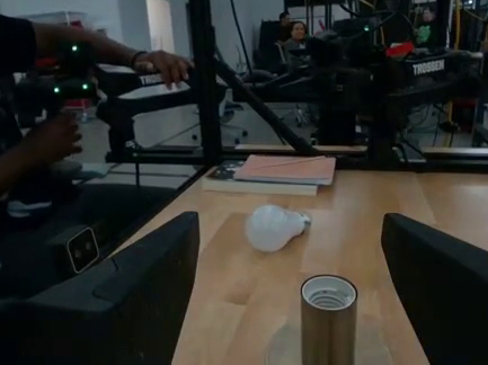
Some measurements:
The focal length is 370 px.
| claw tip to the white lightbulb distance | 34.8 cm. |
